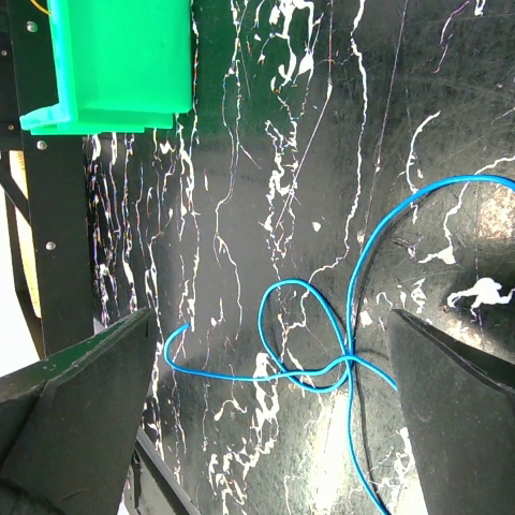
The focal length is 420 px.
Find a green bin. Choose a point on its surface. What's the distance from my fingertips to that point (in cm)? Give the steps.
Where the fingertips would meet: at (270, 317), depth ≈ 14.9 cm
Green bin: at (122, 50), depth ≈ 23.0 cm
Forward = object depth - fingertip depth = 23.0 - 14.9 = 8.1 cm
Right of the fingertips ≈ -8.3 cm
Down from the fingertips ≈ -13.6 cm
Total distance = sqrt(forward^2 + right^2 + down^2) = sqrt(8.1^2 + (-8.3)^2 + (-13.6)^2) = 17.9 cm
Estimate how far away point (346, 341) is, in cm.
19.7
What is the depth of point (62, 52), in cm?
20.9
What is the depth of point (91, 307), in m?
0.45
